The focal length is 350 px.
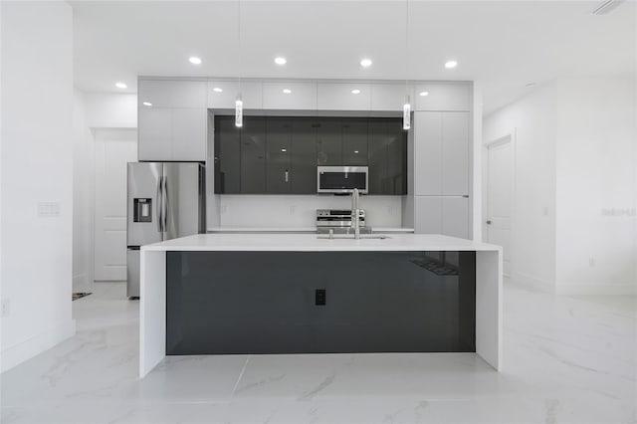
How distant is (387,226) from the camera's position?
490 centimetres

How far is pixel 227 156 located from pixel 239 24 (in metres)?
1.75

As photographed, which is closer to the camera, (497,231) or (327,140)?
(327,140)

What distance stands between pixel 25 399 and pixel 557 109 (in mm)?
5667

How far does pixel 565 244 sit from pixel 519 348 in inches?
97.1

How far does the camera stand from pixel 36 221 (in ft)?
8.02

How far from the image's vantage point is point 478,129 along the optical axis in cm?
438

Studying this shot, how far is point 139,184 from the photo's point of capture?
401 cm

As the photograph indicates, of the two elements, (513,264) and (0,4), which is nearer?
(0,4)

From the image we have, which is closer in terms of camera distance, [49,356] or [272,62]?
[49,356]

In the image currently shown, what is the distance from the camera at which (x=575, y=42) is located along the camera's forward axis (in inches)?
136

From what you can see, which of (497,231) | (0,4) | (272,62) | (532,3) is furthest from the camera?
(497,231)

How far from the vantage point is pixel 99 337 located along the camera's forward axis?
2.78 meters

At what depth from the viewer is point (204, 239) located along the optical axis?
2438 millimetres

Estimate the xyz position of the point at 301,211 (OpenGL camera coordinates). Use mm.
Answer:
(-249, 7, -4934)

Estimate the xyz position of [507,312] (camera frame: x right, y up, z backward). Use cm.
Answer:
(193, -102, -354)

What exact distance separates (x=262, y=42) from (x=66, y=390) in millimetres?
3186

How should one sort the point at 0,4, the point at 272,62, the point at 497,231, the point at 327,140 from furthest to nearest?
the point at 497,231 → the point at 327,140 → the point at 272,62 → the point at 0,4

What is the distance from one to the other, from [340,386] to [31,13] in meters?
3.25

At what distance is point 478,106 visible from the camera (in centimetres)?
438

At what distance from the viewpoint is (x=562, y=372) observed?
7.10ft

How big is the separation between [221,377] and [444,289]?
1.60 meters

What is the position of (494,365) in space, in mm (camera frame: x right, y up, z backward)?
(1128, -987, -2219)
